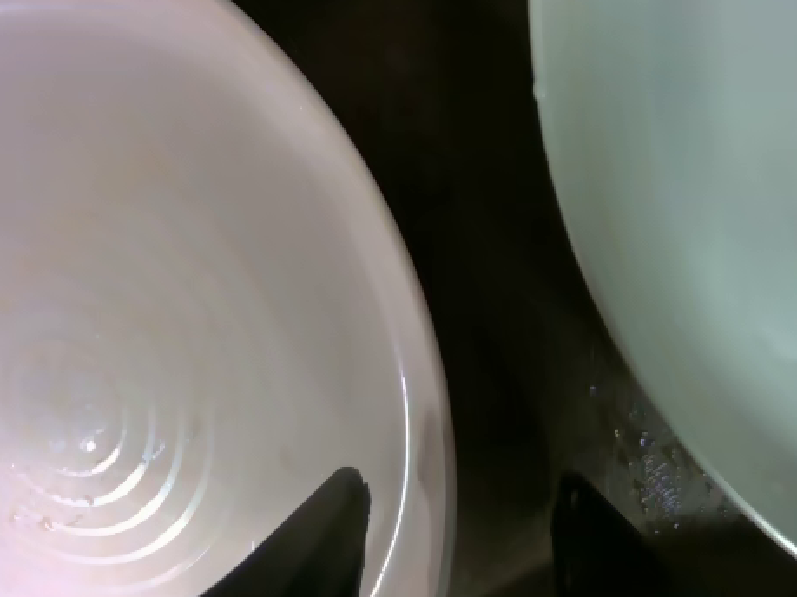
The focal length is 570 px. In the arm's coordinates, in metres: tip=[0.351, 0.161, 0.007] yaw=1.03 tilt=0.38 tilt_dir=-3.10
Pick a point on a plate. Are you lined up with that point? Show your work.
Plate: pixel (179, 361)
Going straight down, the gripper lands at: (468, 467)
Gap right in the image ≈ -0.062 m
Gap up in the image ≈ 0.016 m
Image right, in the arm's axes = (cos(yaw), sin(yaw)) = (cos(1.03), sin(1.03)) = (0.515, 0.857)
Image up, in the arm's axes = (-sin(yaw), cos(yaw)) = (-0.857, 0.515)
Move = gap right × image right + gap up × image up = -0.062 × (0.515, 0.857) + 0.016 × (-0.857, 0.515) = (-0.046, -0.045) m
Goal = tip + move = (0.351, 0.161) + (-0.046, -0.045) = (0.305, 0.116) m
Distance to move = √((-0.046)² + (-0.045)²) = 0.064 m
Lined up (within 0.02 m)? 0.064 ≥ 0.02, so no
